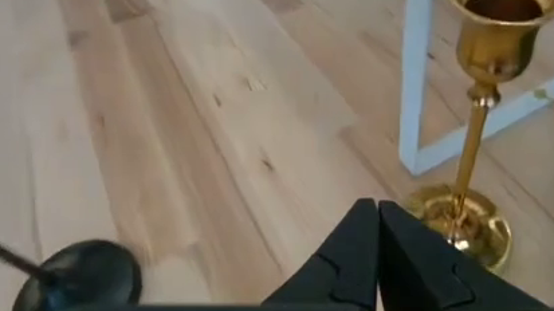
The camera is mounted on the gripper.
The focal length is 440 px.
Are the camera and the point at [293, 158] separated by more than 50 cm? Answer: nope
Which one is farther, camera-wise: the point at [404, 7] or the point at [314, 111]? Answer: point at [404, 7]
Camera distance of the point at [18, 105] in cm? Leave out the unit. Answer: 37.4
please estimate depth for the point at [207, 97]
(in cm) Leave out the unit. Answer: 33.9
